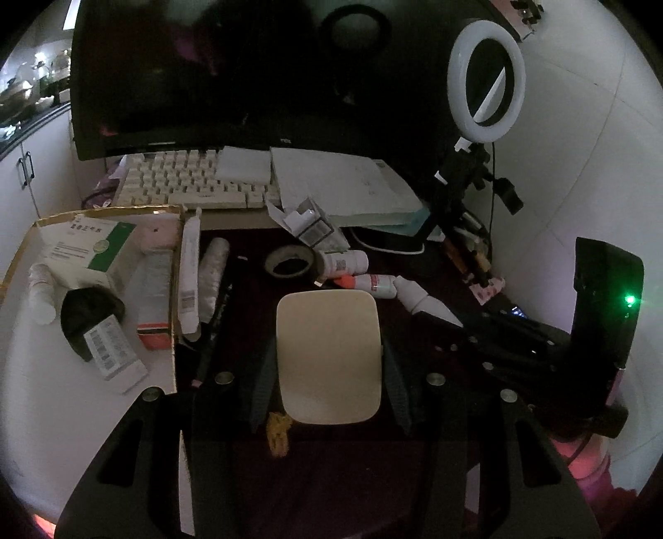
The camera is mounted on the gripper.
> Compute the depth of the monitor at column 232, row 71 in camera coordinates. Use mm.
I'd say 244 mm.
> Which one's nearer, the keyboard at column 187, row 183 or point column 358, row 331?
Point column 358, row 331 is in front.
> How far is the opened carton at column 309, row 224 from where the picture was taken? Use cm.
It's about 25.7 cm away.
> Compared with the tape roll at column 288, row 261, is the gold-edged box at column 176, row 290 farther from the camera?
no
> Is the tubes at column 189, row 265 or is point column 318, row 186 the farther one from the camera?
Point column 318, row 186 lies farther out.
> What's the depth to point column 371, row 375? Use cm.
Point column 371, row 375 sits about 10.2 cm away.
